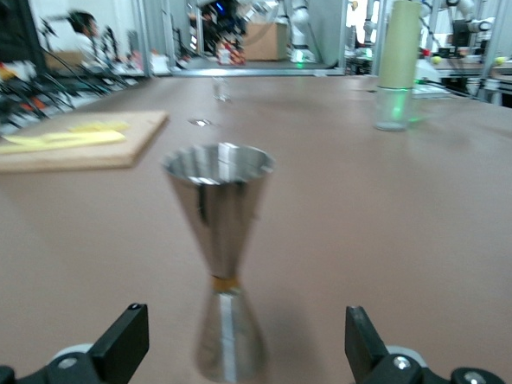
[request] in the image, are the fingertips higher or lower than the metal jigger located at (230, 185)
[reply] Lower
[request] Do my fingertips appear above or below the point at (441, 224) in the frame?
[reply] Below
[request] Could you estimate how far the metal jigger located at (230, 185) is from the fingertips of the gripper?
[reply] Roughly 7.5 cm
